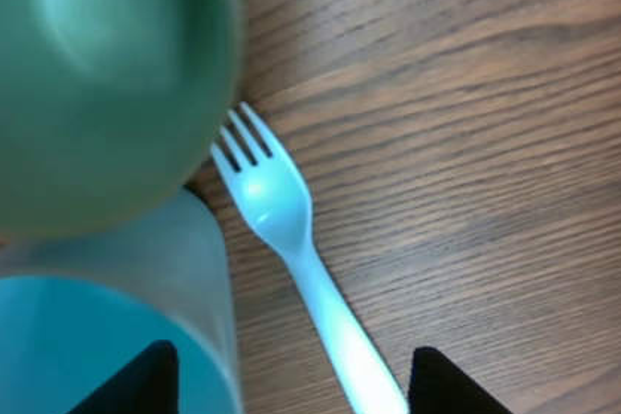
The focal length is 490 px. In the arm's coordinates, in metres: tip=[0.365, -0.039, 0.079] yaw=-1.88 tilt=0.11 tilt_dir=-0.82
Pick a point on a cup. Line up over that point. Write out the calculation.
Cup: pixel (14, 344)
Spot straight below the gripper: (283, 208)
Error right in the picture: about -0.077 m
Error up in the picture: about -0.024 m
Picture right, in the arm's axes = (cos(yaw), sin(yaw)) = (cos(-1.88), sin(-1.88)) = (-0.304, -0.953)
Picture up, in the arm's axes = (-sin(yaw), cos(yaw)) = (0.953, -0.304)
Move = error right * picture right + error up * picture up = -0.077 * (-0.304, -0.953) + (-0.024) * (0.953, -0.304) = (0.001, 0.081) m
New position = tip + move = (0.365, -0.039) + (0.001, 0.081) = (0.366, 0.042) m
Length of the move = sqrt(0.001^2 + 0.081^2) = 0.081 m
Lined up before moving (within 0.02 m)? 0.081 >= 0.02, so no
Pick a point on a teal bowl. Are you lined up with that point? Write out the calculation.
Teal bowl: pixel (30, 42)
Spot straight below the gripper: (283, 208)
Error right in the picture: about -0.074 m
Error up in the picture: about 0.056 m
Picture right, in the arm's axes = (cos(yaw), sin(yaw)) = (cos(-1.88), sin(-1.88)) = (-0.304, -0.953)
Picture up, in the arm's axes = (-sin(yaw), cos(yaw)) = (0.953, -0.304)
Move = error right * picture right + error up * picture up = -0.074 * (-0.304, -0.953) + 0.056 * (0.953, -0.304) = (0.076, 0.053) m
New position = tip + move = (0.365, -0.039) + (0.076, 0.053) = (0.441, 0.014) m
Length of the move = sqrt(0.076^2 + 0.053^2) = 0.093 m
Lined up (within 0.02 m)? 0.093 >= 0.02, so no
